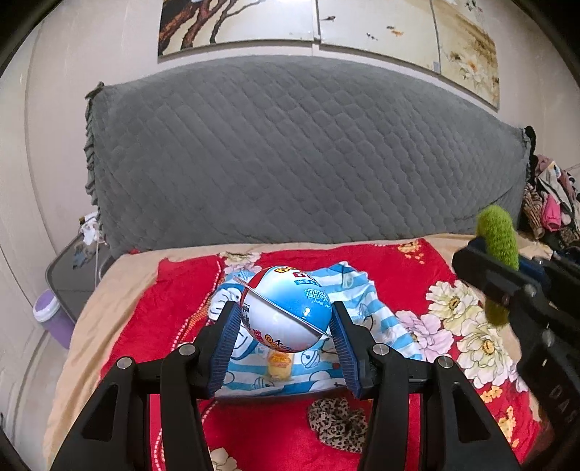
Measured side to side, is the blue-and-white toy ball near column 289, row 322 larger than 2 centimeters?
Yes

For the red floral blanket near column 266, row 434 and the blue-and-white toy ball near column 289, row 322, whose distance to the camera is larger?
The more distant is the red floral blanket.

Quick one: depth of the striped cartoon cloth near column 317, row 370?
Depth: 33.2 centimeters.

